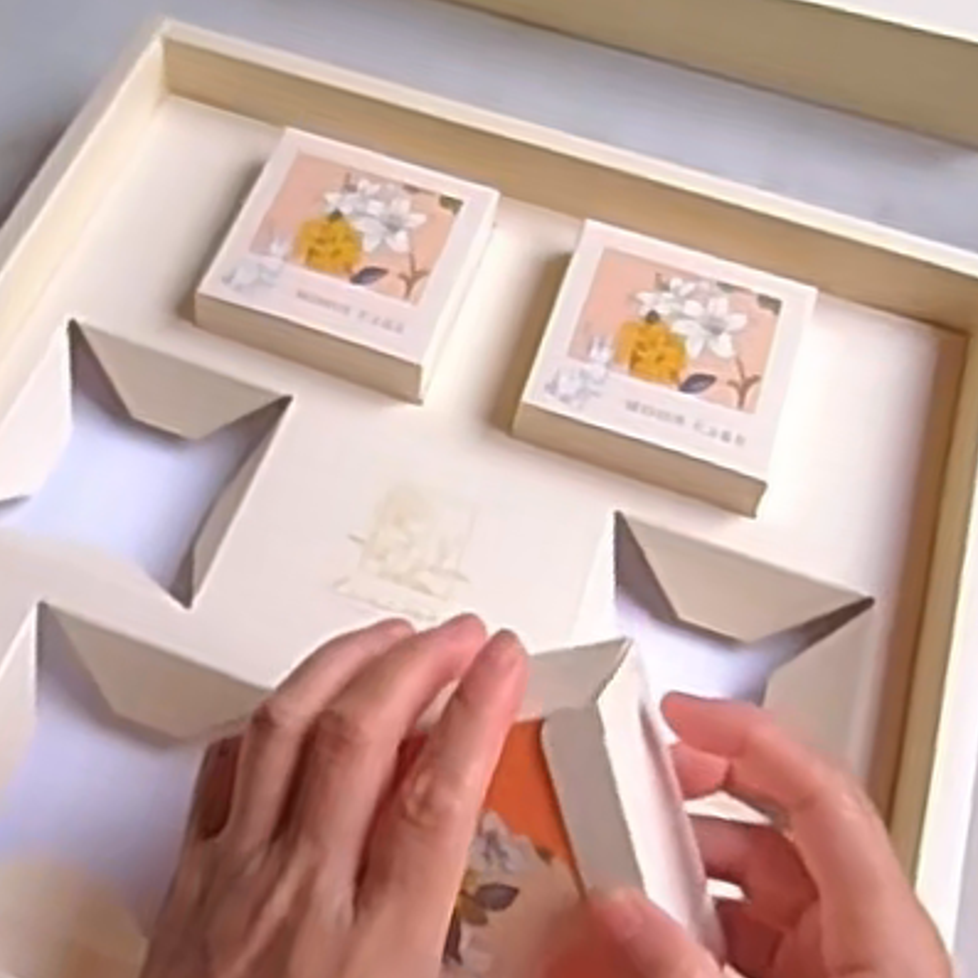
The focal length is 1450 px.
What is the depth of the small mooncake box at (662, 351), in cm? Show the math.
Edge pixels: (544, 324), (785, 404)
True size ≈ 8.7 cm
Apparent size = √((785 - 544)² + (404 - 324)²) = 254 px
Distance from the camera = focal length × true size / apparent size = 1450 × 8.7 / 254 = 49.7 cm
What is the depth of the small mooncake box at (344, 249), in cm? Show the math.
Edge pixels: (232, 218), (461, 303)
True size ≈ 8.7 cm
Apparent size = √((461 - 232)² + (303 - 218)²) = 244 px
Distance from the camera = focal length × true size / apparent size = 1450 × 8.7 / 244 = 51.7 cm
